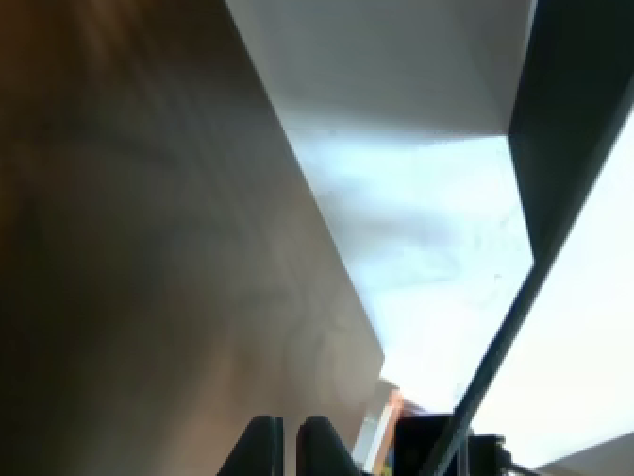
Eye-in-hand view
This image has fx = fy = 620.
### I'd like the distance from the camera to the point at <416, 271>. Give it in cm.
Close to 56.6 cm.

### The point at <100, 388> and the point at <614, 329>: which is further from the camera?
The more distant is the point at <614, 329>.

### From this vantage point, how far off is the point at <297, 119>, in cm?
Somewhere near 34.7 cm.

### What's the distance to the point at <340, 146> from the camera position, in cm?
Estimated at 36.8 cm.

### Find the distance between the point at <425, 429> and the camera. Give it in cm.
Around 35.4 cm.

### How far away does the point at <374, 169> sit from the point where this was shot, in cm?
Roughly 39.0 cm.

